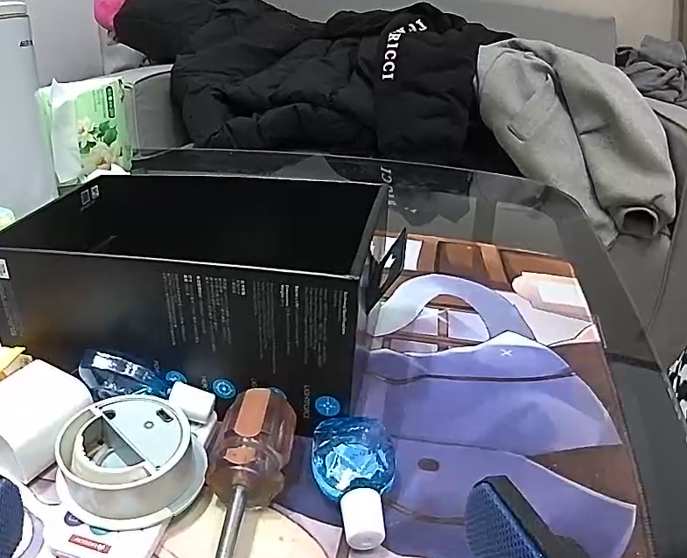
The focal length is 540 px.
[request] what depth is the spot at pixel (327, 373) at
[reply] approx. 19.9 centimetres
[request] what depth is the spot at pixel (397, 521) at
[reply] approx. 17.7 centimetres
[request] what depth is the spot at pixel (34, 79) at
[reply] approx. 43.5 centimetres
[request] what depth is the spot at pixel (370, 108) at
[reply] approx. 91.1 centimetres
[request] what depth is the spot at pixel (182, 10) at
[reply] approx. 112.3 centimetres
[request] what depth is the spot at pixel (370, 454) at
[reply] approx. 18.6 centimetres
